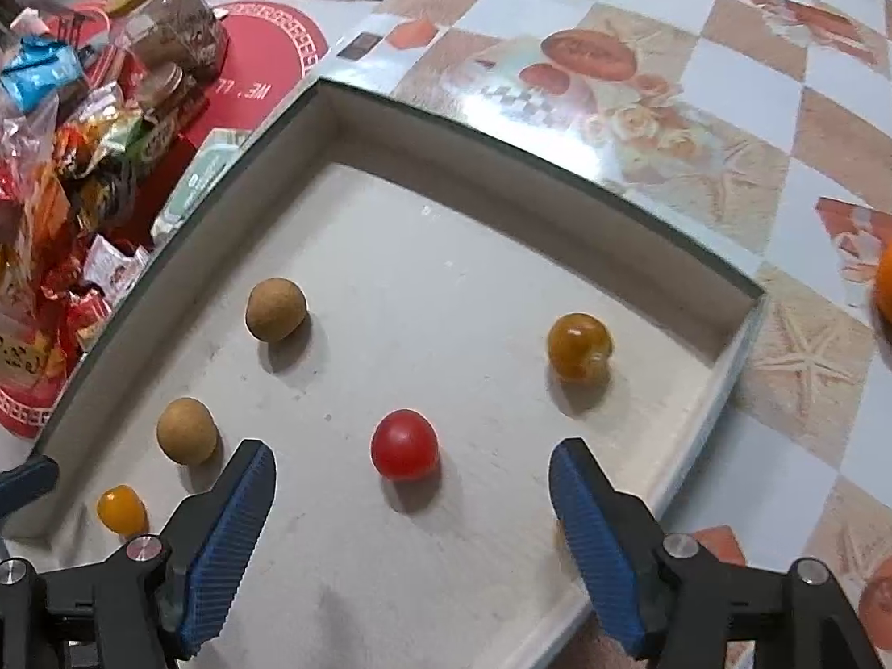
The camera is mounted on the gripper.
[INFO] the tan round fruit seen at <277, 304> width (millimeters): 26
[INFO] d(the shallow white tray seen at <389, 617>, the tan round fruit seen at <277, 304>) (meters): 0.123
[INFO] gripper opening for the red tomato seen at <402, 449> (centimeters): 2.2
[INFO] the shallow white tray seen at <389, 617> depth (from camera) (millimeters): 153
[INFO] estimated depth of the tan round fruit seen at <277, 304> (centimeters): 18.5
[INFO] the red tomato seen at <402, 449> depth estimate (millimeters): 155
